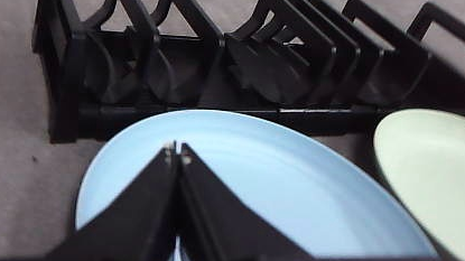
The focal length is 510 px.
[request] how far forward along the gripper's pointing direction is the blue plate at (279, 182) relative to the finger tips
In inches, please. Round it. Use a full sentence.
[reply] Counting only the direction the gripper points, the blue plate at (279, 182) is ahead of the jaw tips by 7 inches.
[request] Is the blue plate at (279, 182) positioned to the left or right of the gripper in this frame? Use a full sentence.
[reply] Aligning the TCP with the blue plate at (279, 182) requires a shift to the right.
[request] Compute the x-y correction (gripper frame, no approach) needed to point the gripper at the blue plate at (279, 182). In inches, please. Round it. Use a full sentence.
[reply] The in-plane displacement from the gripper axis to the blue plate at (279, 182) amounts to 3 inches right and 5 inches down.
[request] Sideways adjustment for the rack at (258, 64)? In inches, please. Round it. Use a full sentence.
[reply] Lining my fingers up with the rack at (258, 64) takes a sideways move of 3 inches right.
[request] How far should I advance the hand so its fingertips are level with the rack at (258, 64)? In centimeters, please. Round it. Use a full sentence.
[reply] Along where the gripper points, the separation between its tips and the rack at (258, 64) is 29 centimeters.
